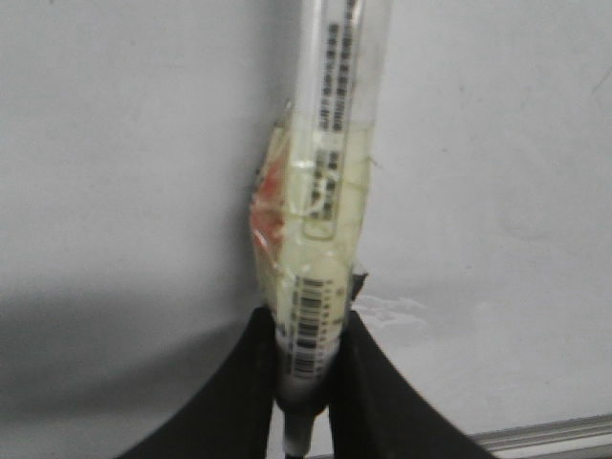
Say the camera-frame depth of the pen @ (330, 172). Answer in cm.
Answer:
around 8.9 cm
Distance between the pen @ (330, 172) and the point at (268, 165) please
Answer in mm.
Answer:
around 19 mm
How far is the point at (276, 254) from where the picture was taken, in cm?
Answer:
around 9.8 cm
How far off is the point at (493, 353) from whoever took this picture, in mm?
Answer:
around 152 mm
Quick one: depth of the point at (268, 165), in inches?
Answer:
around 4.0 in
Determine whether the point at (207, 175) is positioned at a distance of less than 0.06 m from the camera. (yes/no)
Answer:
no
